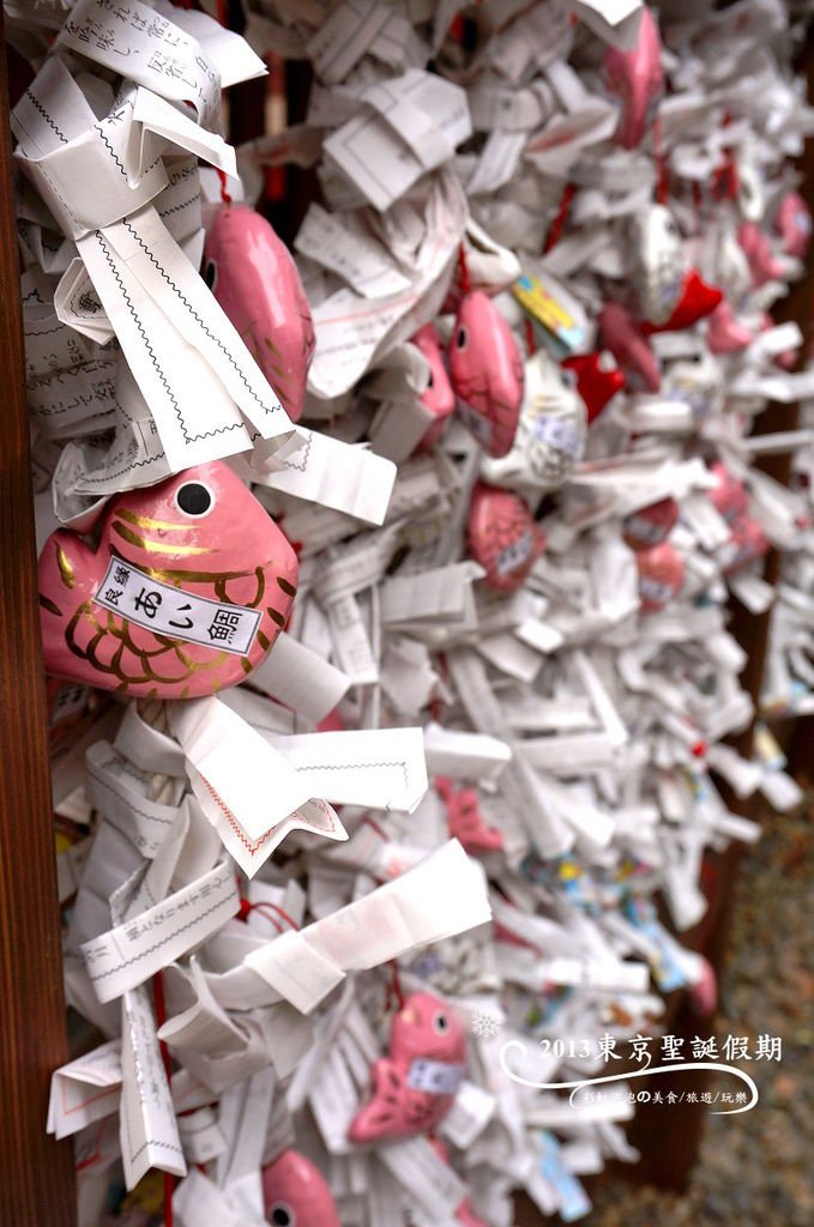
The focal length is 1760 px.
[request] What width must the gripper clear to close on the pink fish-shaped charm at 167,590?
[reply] about 53 mm
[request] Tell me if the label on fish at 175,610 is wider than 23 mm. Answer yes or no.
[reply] no
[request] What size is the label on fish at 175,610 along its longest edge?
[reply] about 40 mm
